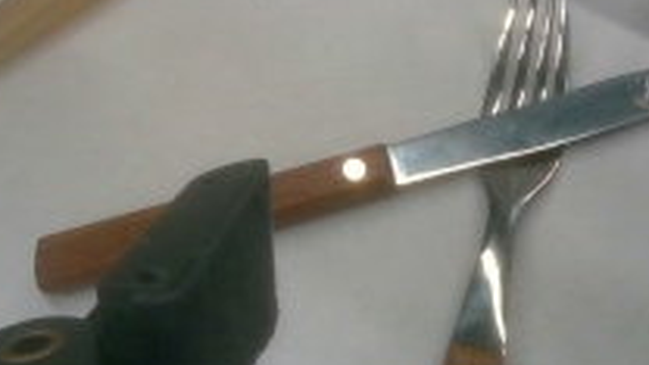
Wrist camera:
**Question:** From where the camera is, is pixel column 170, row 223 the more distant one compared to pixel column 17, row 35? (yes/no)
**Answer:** No.

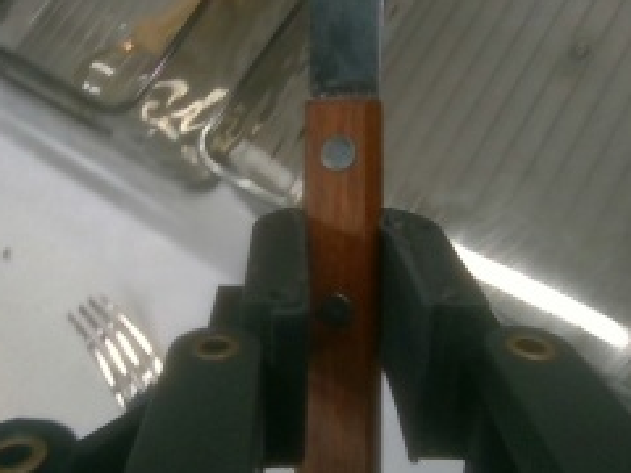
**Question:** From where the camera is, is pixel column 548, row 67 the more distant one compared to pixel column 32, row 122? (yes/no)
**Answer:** No.

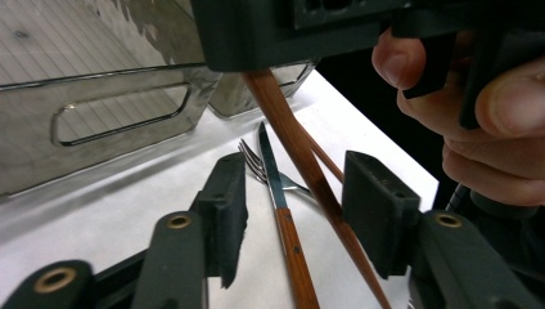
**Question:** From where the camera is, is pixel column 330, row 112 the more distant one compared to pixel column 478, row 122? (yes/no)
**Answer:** Yes.

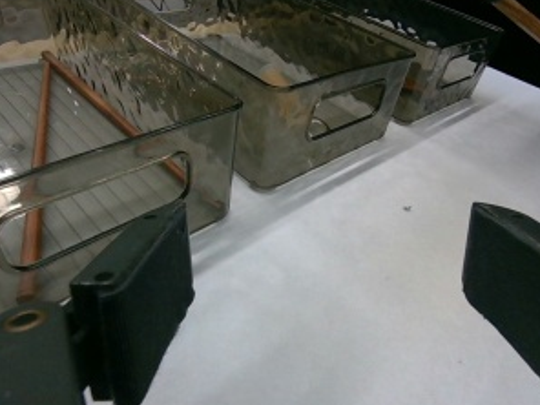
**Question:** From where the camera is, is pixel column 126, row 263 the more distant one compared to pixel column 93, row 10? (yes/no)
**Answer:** No.

